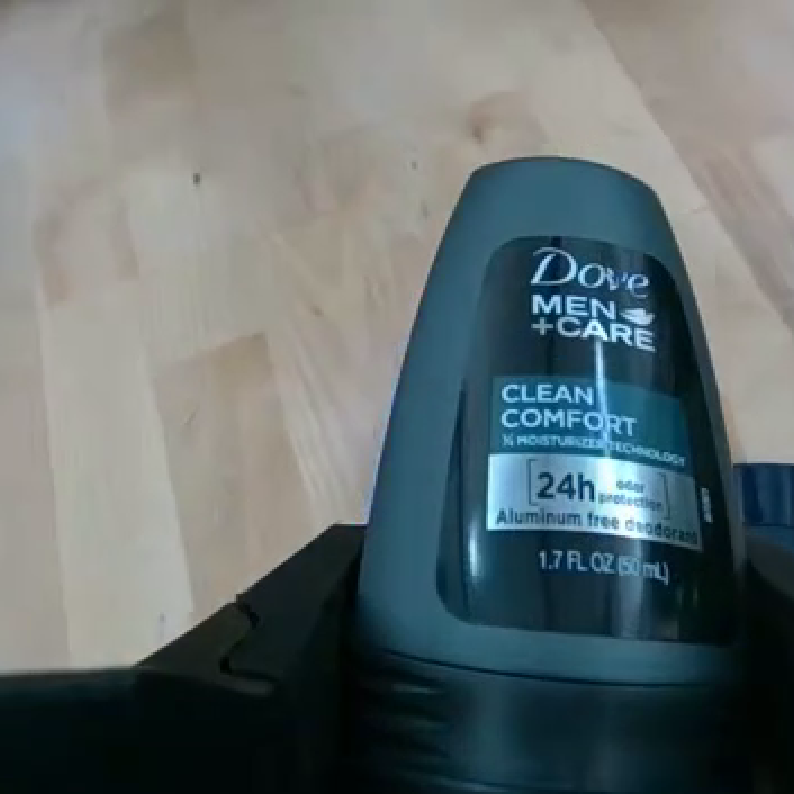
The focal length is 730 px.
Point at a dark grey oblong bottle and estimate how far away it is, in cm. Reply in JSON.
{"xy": [549, 660], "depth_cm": 7.2}
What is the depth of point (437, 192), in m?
0.317
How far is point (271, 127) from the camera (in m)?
0.344
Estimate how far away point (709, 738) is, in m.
0.075
